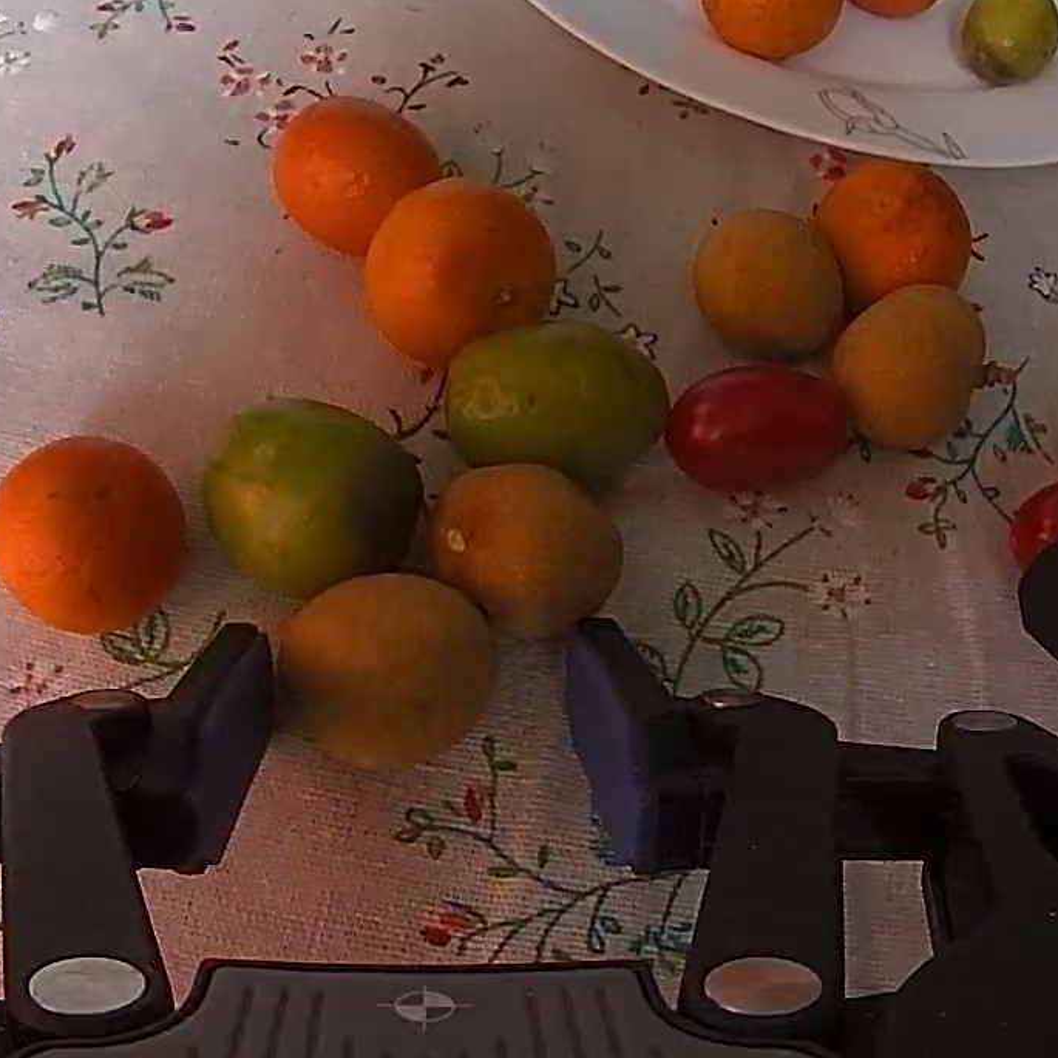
**Would the red tomato located at 756,430 be cut away before the middle if you cropped the photo bit by bit from its right side?**
yes

**Which side of the image, left or right, is farther from the red tomato located at 756,430?**
left

